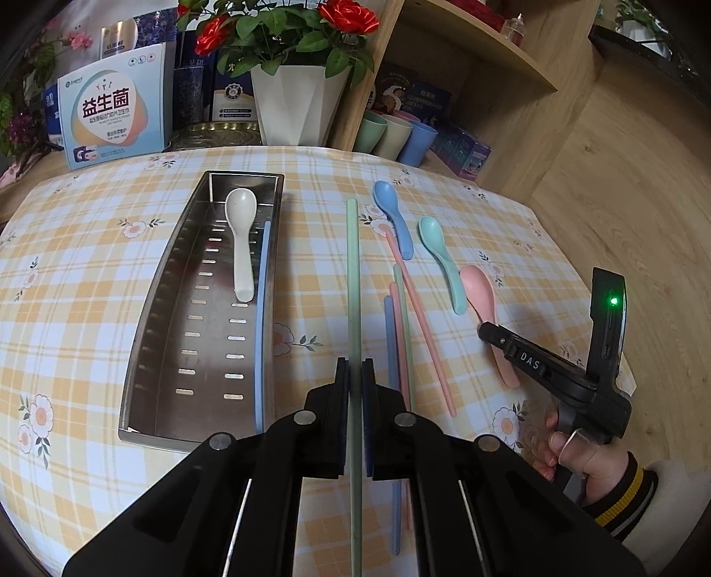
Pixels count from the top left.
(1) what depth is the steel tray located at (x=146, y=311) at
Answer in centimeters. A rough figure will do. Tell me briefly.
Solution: 15 cm.
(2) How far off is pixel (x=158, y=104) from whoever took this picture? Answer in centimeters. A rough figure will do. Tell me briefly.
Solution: Maybe 31 cm.
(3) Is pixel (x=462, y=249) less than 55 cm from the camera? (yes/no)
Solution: yes
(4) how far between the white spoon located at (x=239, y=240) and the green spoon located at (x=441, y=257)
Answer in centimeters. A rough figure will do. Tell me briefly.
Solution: Estimated: 22 cm.
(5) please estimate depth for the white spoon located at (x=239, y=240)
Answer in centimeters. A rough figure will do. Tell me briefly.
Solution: Looks like 24 cm.
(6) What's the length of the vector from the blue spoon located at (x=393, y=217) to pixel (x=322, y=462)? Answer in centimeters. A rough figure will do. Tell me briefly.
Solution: roughly 31 cm
